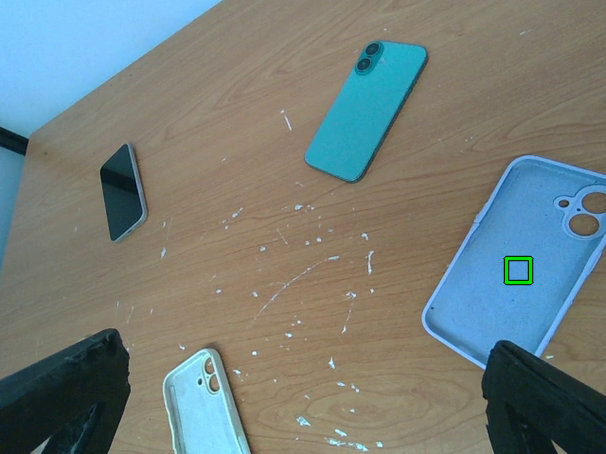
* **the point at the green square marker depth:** 0.259 meters
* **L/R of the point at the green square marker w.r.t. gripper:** Right
